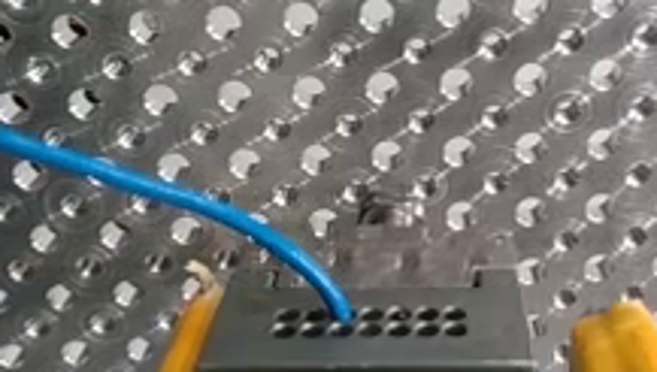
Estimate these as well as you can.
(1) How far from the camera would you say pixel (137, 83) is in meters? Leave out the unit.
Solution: 0.250
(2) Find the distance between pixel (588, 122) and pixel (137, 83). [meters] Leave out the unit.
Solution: 0.123
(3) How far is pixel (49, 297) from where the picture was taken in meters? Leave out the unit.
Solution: 0.282
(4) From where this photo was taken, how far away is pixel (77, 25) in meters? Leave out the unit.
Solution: 0.247
